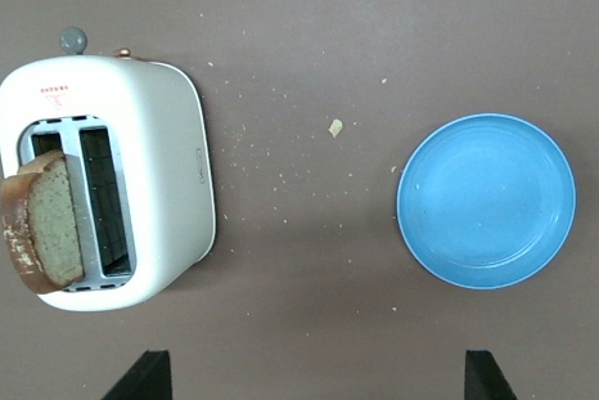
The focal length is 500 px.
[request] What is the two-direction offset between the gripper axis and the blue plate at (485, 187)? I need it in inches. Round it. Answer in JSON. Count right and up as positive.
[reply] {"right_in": 6, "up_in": 0}
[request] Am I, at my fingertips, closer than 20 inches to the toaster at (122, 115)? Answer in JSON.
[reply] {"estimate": true}
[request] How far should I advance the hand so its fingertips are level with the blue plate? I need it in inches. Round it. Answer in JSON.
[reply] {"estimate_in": 16}
